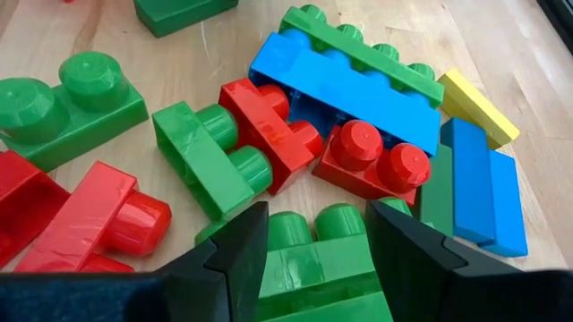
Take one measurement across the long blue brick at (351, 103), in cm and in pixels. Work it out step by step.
Real size ≈ 12.6 cm
Opposite edges: (255, 59), (437, 142)
Apparent size = √((437 − 255)² + (142 − 59)²) = 200 px
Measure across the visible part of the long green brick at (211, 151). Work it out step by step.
Real size ≈ 3.9 cm
Opposite edges: (179, 175), (237, 133)
Apparent size = √((237 − 179)² + (175 − 133)²) = 72 px
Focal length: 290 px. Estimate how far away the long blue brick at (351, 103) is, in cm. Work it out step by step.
Distance = focal length × real size / apparent size = 290 × 12.6 / 200 = 18.3 cm
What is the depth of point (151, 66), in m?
0.19
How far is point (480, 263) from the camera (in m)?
0.06
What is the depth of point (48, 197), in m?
0.13
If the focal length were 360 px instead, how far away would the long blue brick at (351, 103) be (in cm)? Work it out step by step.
Distance = focal length × real size / apparent size = 360 × 12.6 / 200 = 22.7 cm
